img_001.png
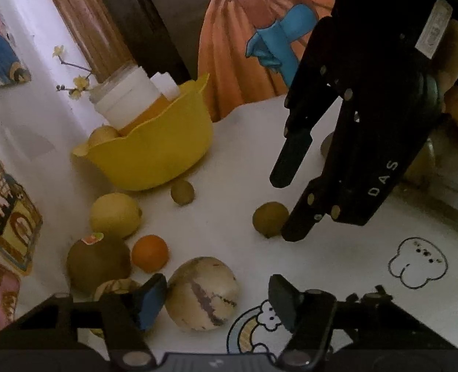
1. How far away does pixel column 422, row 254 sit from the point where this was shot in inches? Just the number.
5.6
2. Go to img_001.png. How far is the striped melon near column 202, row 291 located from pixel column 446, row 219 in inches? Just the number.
7.2
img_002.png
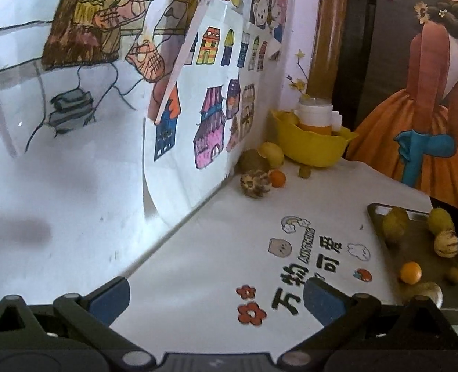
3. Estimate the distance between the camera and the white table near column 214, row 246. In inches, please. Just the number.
13.8
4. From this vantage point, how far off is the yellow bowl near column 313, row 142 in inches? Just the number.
22.8
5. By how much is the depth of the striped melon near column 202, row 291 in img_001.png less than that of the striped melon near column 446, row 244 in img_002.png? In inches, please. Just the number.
8.1
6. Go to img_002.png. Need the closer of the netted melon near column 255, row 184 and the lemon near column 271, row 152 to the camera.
netted melon
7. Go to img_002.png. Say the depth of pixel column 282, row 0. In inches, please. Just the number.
20.2
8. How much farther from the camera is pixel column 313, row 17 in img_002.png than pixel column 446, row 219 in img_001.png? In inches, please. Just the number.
18.5
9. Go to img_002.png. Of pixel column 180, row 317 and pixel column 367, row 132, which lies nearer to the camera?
pixel column 180, row 317
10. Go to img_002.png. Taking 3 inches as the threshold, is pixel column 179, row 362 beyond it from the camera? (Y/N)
N
